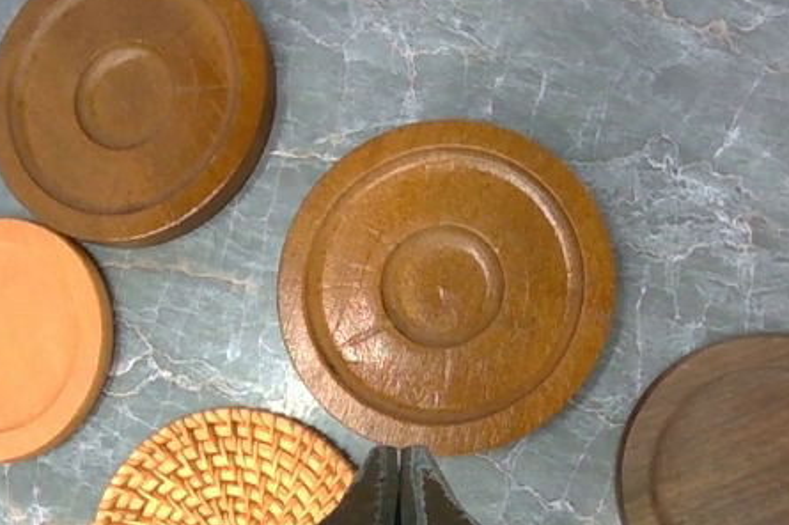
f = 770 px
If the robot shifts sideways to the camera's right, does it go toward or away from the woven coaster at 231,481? away from
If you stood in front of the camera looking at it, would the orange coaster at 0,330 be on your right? yes
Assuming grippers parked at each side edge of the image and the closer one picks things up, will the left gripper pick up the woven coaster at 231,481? yes
